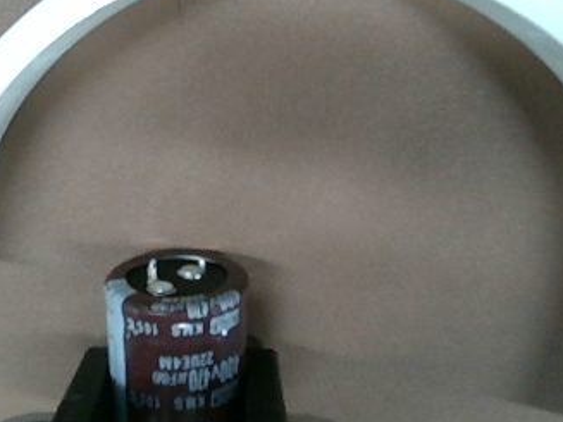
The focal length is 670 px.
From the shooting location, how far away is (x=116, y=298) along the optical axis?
13.4 centimetres

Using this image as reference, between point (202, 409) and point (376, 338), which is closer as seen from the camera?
point (202, 409)

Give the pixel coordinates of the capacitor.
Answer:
[178,367]

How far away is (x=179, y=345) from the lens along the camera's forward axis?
5.15 inches

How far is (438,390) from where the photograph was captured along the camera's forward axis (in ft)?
0.542

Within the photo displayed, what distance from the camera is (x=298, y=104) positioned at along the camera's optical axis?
0.143 m

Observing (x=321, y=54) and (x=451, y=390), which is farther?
(x=451, y=390)

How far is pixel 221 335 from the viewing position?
134mm

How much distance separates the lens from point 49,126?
145 millimetres

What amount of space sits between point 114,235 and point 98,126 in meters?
0.026

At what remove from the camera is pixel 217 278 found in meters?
0.142

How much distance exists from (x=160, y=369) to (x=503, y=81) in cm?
9.1

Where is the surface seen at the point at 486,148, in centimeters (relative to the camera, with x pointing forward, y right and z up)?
(14.6, 4.3, 1.3)

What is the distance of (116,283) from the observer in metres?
0.138

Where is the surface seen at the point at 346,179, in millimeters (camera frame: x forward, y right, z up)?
(149, 14, 7)

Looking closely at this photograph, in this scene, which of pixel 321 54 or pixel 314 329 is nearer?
pixel 321 54

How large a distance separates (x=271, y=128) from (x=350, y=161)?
0.019 meters
